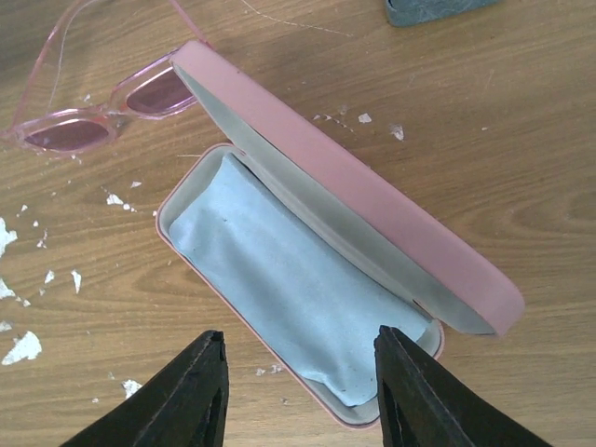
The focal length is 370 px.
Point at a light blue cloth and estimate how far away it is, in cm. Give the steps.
Pixel: (311, 304)
Edge pixels: (254, 329), (327, 244)
Span in pixels = √((327 - 254)² + (329 - 244)²) = 112 px
True span ≈ 5.7 cm
Depth = focal length × true span / span in pixels = 370 × 5.7 / 112 = 18.8 cm
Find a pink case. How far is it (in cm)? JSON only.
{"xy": [448, 278], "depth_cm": 10.5}
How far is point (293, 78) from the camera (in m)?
0.223
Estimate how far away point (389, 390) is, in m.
0.086
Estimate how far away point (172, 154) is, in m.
0.237
